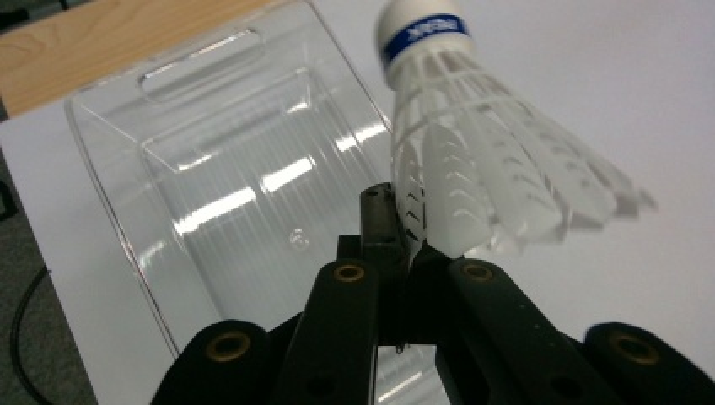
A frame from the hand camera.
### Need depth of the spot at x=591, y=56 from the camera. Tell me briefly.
About 32.0 cm.

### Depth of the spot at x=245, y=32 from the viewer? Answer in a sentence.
It's about 30.3 cm away.

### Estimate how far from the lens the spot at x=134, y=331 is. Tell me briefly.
Approximately 25.0 cm.

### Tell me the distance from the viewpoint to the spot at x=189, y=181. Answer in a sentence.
The camera is 27.4 cm from the spot at x=189, y=181.

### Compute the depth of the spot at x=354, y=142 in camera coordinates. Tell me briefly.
28.9 cm from the camera.

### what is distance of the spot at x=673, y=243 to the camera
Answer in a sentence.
It's 28.9 cm away.

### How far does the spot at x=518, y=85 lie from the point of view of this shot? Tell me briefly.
Looks like 30.9 cm.

